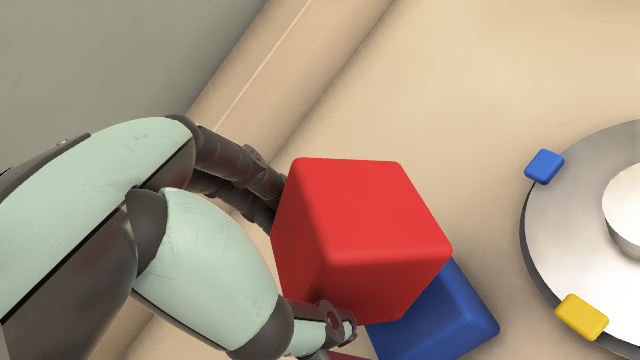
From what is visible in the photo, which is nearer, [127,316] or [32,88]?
[32,88]

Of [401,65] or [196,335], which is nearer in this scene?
[196,335]

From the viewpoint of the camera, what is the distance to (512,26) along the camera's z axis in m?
0.264

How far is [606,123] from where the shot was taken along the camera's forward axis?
0.663 feet

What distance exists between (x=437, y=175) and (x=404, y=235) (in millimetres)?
137

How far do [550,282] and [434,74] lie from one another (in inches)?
6.97

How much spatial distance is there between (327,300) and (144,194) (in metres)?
0.074

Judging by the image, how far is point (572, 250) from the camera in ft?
0.548

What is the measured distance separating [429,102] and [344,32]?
0.116 meters

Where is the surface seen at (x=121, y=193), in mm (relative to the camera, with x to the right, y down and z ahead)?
(-37, 3, 71)

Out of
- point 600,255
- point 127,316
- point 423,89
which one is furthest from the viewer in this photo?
point 127,316

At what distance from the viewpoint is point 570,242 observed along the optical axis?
0.169 m

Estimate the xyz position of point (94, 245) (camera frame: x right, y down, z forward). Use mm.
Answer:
(-36, 10, 60)

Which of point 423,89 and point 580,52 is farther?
point 423,89

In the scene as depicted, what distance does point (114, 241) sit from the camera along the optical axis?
64 mm

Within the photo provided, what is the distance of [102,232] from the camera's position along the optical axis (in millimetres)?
62

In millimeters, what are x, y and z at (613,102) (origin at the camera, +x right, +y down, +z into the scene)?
(160, -42, 204)

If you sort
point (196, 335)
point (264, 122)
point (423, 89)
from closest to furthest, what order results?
point (196, 335) → point (423, 89) → point (264, 122)

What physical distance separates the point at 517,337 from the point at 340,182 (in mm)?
130

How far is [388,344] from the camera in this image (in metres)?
0.175

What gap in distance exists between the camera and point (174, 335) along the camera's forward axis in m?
0.356

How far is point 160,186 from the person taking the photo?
8.4cm

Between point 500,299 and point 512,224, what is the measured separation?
0.138ft
